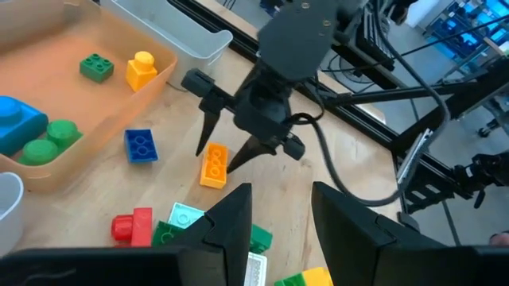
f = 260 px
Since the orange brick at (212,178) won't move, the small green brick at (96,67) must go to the right in the image to meet it.
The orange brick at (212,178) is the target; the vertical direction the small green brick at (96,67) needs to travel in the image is down.
